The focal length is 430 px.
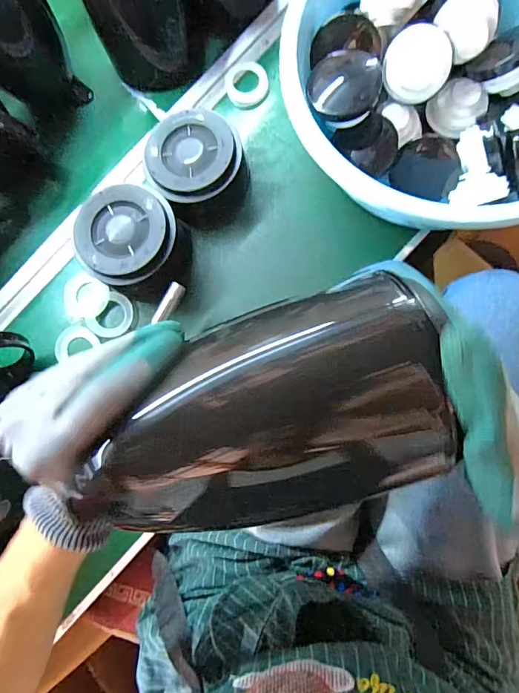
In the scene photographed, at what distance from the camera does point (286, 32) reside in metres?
0.444

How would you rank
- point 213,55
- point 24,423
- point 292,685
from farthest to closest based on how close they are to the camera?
point 213,55 → point 292,685 → point 24,423

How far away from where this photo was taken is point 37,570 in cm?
26.7

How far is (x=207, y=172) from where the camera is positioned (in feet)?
1.684

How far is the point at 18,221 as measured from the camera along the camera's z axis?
2.012 feet

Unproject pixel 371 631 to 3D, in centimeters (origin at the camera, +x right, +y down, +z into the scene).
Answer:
(9.3, 23.8, 35.7)

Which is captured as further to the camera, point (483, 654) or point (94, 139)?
point (94, 139)

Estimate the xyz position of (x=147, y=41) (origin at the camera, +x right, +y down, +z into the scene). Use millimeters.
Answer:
(-140, -379, 532)

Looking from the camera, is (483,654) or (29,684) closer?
(29,684)

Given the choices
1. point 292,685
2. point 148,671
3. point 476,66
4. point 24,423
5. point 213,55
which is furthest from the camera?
point 213,55

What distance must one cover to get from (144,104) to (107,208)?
0.205 m

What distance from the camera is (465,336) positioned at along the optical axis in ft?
0.616

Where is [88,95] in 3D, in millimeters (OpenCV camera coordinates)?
(-241, -355, 603)

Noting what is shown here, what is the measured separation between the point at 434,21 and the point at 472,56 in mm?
56

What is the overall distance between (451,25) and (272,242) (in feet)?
0.995

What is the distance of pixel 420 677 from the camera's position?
1.079 ft

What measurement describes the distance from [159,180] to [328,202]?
0.725 ft

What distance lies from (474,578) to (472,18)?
0.570 m

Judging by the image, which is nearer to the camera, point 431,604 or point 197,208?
point 431,604

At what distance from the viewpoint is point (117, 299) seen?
566 mm

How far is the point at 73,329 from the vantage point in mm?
551

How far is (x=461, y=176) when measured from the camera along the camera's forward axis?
1.618 feet

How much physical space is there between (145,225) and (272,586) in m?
0.402
